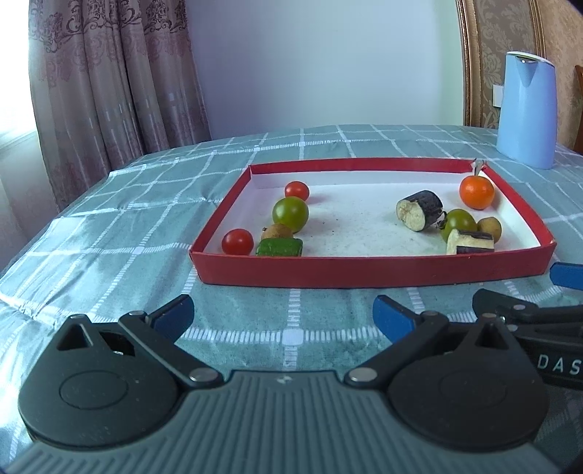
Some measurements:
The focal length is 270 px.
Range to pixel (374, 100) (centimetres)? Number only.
101.6
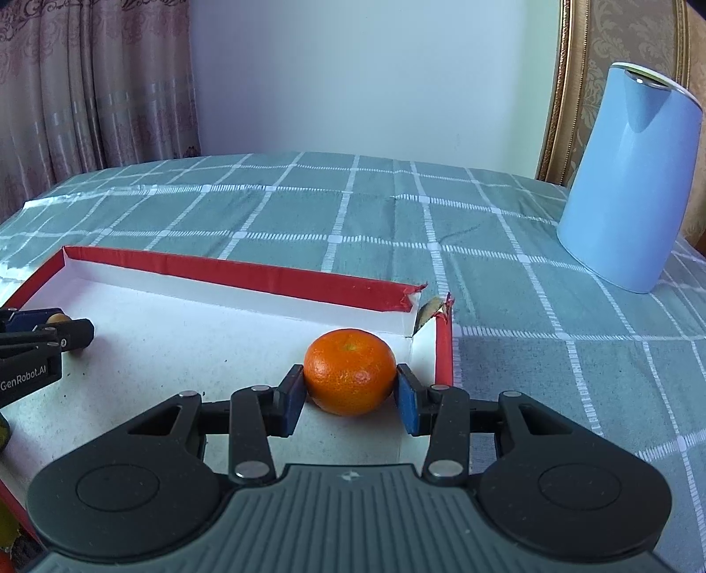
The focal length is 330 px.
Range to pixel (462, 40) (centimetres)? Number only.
66.6
